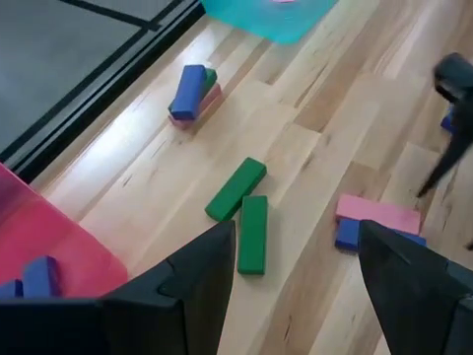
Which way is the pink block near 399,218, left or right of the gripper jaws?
right
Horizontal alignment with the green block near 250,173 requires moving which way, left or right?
left
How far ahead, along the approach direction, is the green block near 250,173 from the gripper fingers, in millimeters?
216 mm
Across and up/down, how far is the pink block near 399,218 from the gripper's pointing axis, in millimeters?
right by 105 mm, down by 76 mm
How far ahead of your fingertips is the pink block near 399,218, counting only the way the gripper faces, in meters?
0.163 m
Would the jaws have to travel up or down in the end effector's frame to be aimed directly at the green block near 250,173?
down
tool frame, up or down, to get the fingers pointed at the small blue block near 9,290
down
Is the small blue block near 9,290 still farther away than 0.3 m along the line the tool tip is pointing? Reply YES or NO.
NO
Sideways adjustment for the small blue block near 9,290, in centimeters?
left by 24.0 cm
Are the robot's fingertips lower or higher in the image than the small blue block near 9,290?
higher
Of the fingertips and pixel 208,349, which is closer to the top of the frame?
the fingertips
